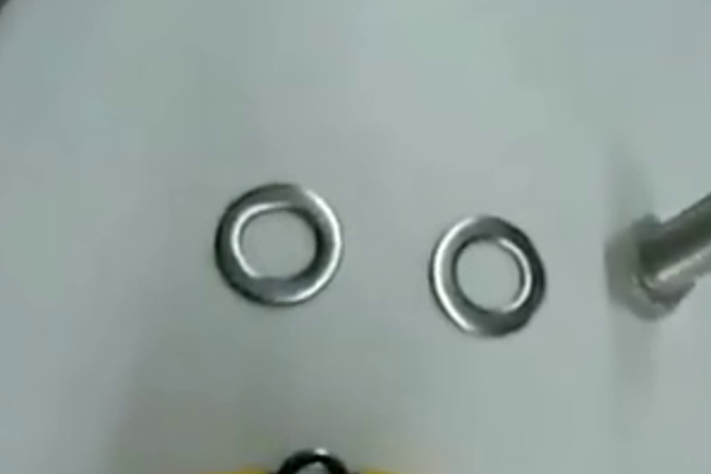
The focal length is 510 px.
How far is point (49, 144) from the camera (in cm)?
15.4
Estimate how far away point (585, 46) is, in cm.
16.8
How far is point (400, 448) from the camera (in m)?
0.123
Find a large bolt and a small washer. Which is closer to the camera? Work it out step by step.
Large bolt: pixel (673, 240), depth ≈ 11.1 cm
Small washer: pixel (269, 199), depth ≈ 14.5 cm
Compare the depths: 11.1 < 14.5
Closer to the camera: large bolt
